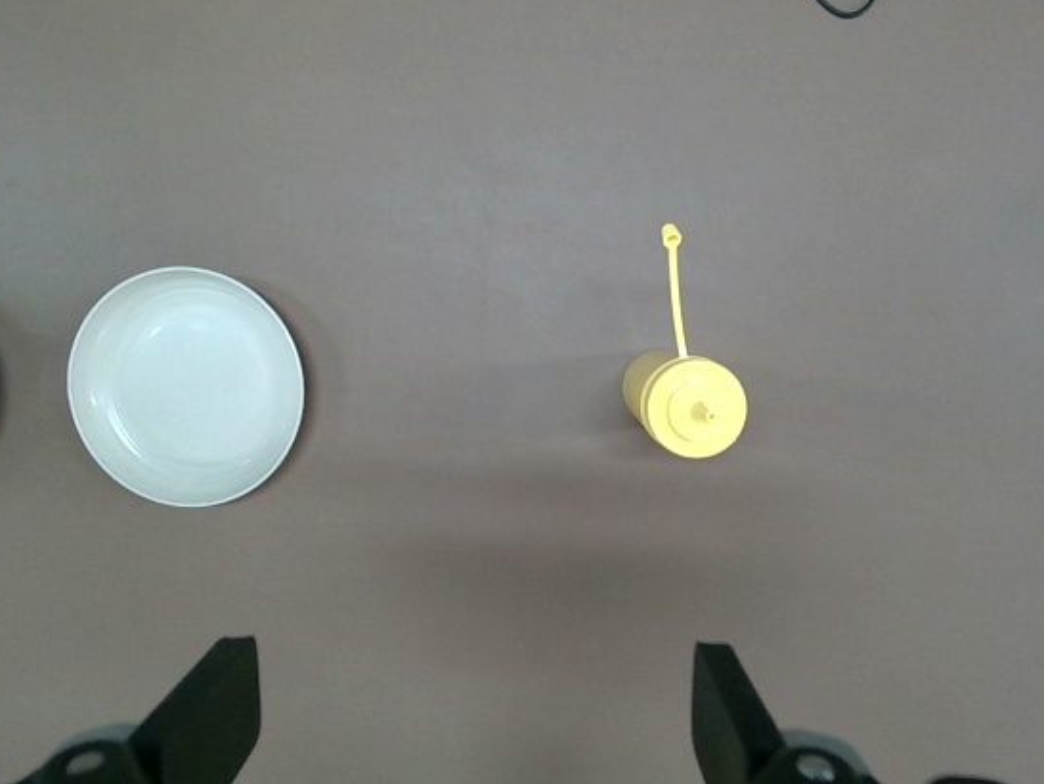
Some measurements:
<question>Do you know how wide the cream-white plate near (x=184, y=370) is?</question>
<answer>19.6 centimeters</answer>
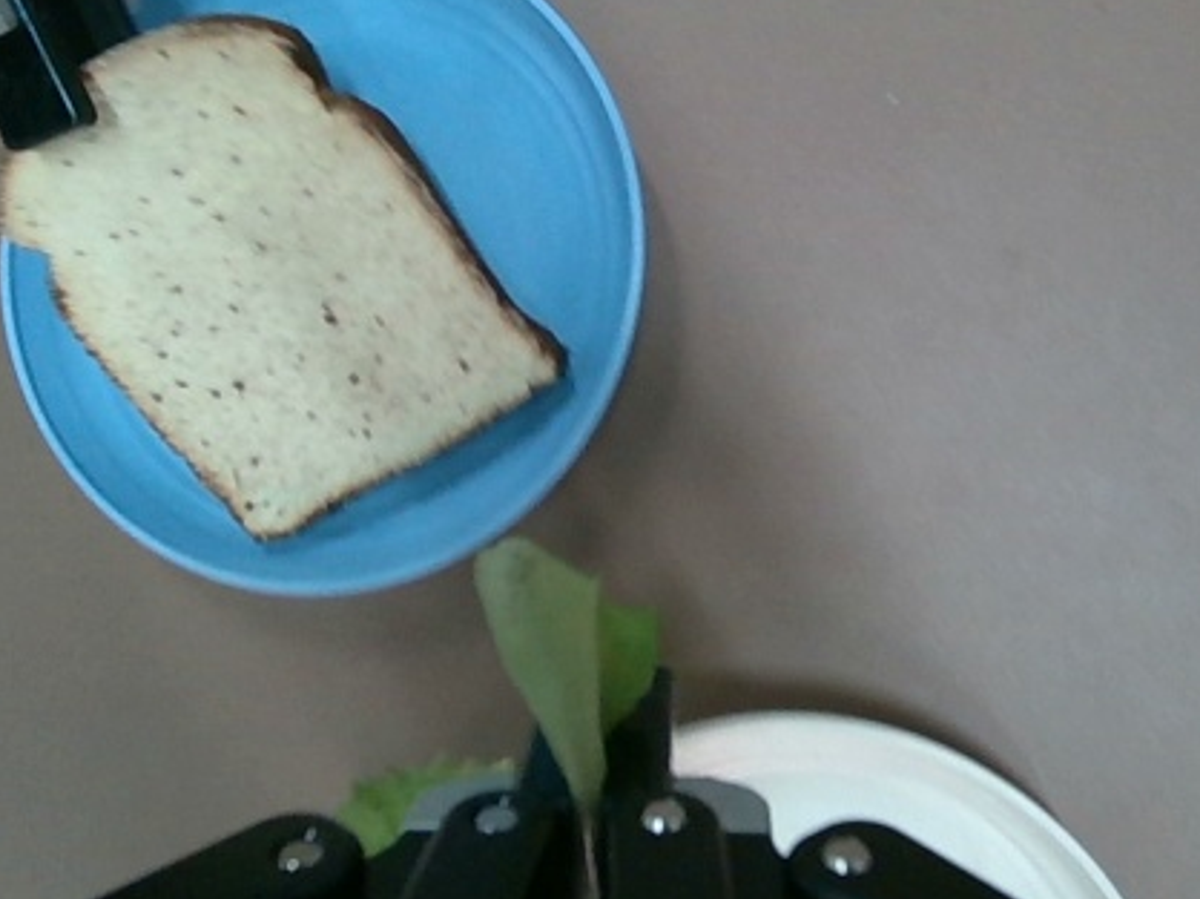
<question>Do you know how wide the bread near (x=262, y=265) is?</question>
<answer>13.7 centimeters</answer>
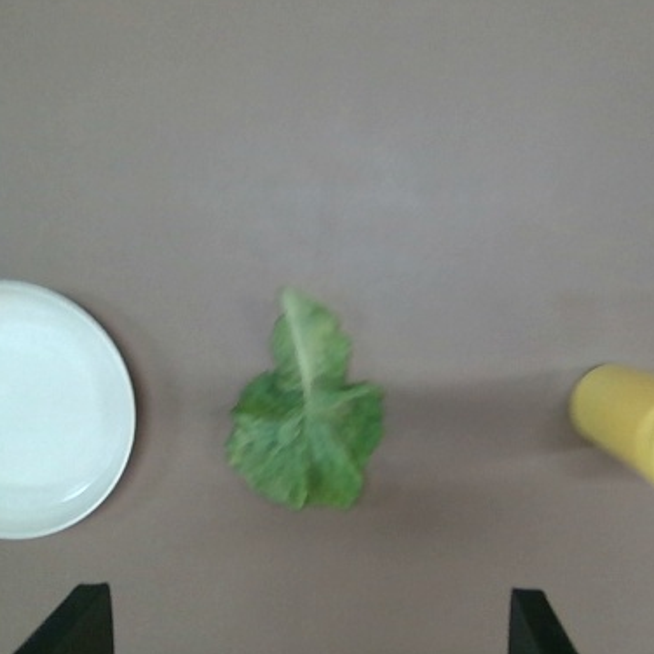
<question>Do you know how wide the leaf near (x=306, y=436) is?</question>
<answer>11.1 centimeters</answer>
